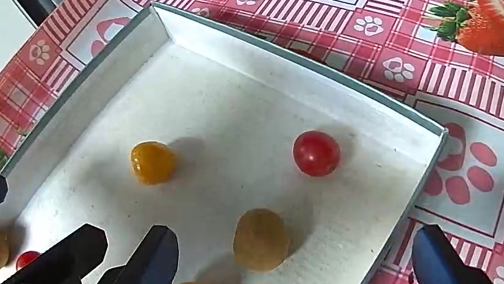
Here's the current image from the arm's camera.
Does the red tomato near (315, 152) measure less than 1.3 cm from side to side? nope
